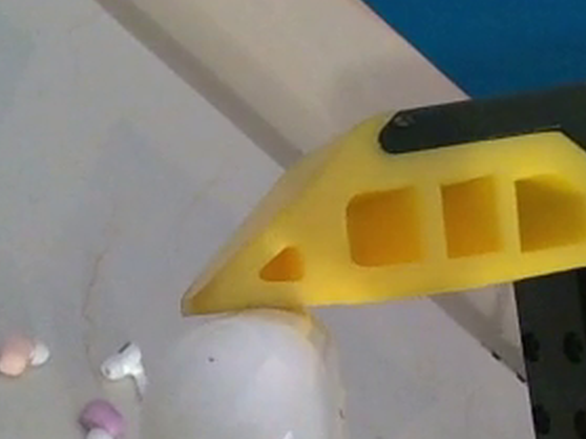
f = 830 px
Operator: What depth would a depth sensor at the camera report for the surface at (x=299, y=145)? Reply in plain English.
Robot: About 775 mm from the camera.
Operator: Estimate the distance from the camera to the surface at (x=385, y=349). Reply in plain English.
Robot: The surface at (x=385, y=349) sits about 592 mm away.
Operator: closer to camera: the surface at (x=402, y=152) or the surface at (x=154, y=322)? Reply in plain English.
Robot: The surface at (x=402, y=152) is closest.
